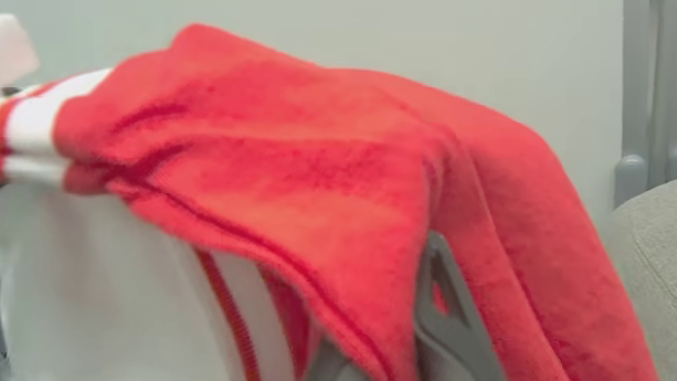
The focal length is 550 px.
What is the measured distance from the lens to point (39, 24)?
673 millimetres

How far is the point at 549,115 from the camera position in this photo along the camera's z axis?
666 millimetres

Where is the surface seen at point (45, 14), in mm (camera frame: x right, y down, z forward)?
(-344, -208, 667)

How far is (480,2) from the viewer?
0.615m

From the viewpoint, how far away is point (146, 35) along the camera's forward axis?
669mm

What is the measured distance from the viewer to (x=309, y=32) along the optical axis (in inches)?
25.57

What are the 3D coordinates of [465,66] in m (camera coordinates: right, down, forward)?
(0.156, -0.151, 0.650)

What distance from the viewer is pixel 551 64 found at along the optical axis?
2.093 ft

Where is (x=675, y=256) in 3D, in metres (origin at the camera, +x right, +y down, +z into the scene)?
(0.234, 0.046, 0.353)

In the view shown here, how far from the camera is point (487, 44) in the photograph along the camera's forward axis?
24.99 inches

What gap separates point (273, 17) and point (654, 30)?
45.1 centimetres

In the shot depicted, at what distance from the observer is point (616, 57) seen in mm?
627

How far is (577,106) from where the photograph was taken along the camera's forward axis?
2.156 ft
